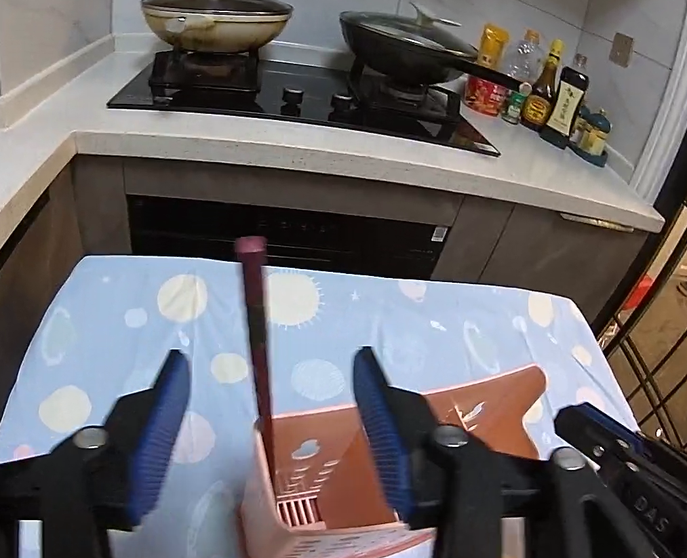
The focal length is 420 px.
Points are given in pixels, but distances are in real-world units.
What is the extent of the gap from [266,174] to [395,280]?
0.981 feet

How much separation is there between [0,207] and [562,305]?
74.5 cm

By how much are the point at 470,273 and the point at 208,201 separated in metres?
0.551

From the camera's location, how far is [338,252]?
77.3 centimetres

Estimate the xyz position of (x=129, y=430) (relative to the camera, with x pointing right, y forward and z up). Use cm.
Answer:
(-4.6, 8.0, -3.5)

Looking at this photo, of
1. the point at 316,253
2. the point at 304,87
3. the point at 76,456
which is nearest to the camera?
the point at 76,456

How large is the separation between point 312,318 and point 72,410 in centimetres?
24.5

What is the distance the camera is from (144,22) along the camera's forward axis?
2.895ft

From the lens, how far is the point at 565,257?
34.90 inches

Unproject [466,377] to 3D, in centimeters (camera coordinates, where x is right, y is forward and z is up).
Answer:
(13.4, 42.5, -10.4)

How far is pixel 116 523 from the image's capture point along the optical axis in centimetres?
6.2

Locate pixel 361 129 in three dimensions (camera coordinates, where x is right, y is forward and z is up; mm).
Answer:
(37, 715, 266)

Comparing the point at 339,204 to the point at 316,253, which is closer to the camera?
the point at 339,204

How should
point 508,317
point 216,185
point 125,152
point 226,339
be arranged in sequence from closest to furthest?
point 226,339, point 508,317, point 125,152, point 216,185

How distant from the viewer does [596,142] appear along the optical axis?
3.214ft

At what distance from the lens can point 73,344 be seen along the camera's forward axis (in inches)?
12.80

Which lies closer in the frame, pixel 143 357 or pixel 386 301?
pixel 143 357

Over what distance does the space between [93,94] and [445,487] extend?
0.842 meters

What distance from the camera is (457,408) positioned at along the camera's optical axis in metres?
0.244

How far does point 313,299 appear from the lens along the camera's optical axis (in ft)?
1.413

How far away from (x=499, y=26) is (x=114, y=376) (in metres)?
1.306

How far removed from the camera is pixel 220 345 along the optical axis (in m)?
0.374
